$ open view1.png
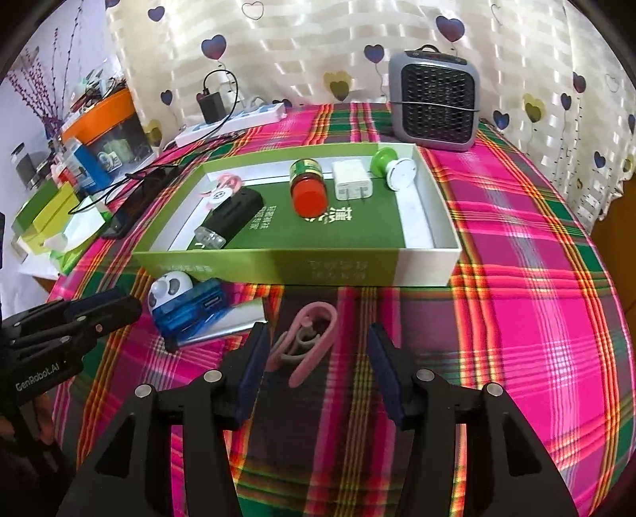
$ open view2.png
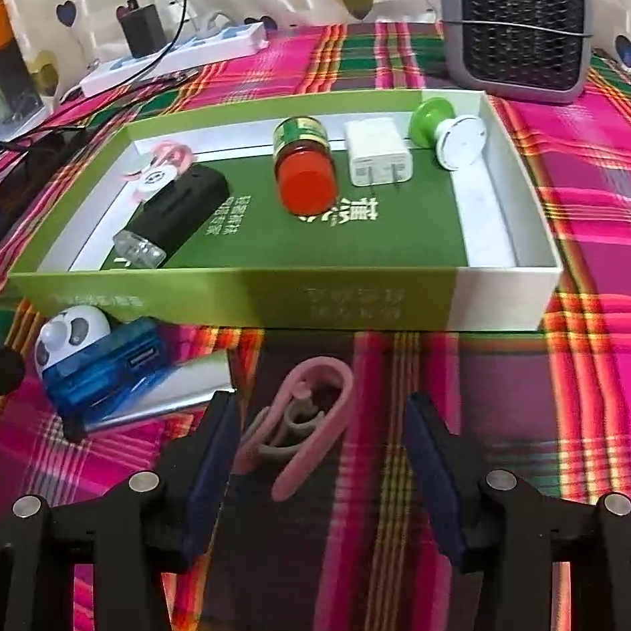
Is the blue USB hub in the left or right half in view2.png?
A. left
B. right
A.
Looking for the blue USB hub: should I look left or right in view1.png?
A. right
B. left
B.
